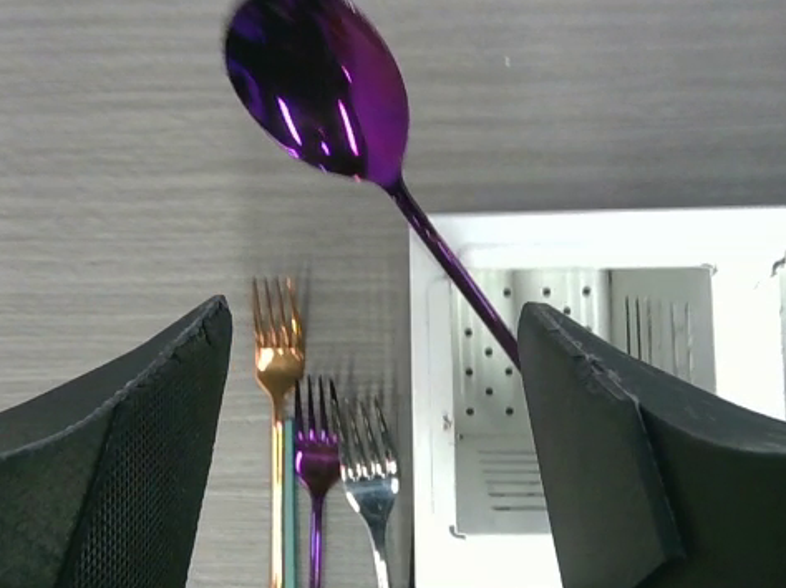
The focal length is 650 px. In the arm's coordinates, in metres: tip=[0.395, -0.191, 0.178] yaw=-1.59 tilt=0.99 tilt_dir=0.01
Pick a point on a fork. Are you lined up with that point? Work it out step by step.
Fork: at (279, 325)
Where the gripper would land, going straight down: (401, 314)
Error right in the picture ≈ -0.059 m
Error up in the picture ≈ -0.005 m
Picture right, in the arm's axes = (cos(yaw), sin(yaw)) = (cos(-1.59), sin(-1.59)) = (-0.019, -1.000)
Picture up, in the arm's axes = (-sin(yaw), cos(yaw)) = (1.000, -0.019)
Move = error right × picture right + error up × picture up = -0.059 × (-0.019, -1.000) + (-0.005) × (1.000, -0.019) = (-0.004, 0.059) m
Target = tip + move = (0.395, -0.191) + (-0.004, 0.059) = (0.391, -0.132) m
Length of the move = √((-0.004)² + 0.059²) = 0.059 m
Lined up (within 0.02 m)? 0.059 ≥ 0.02, so no
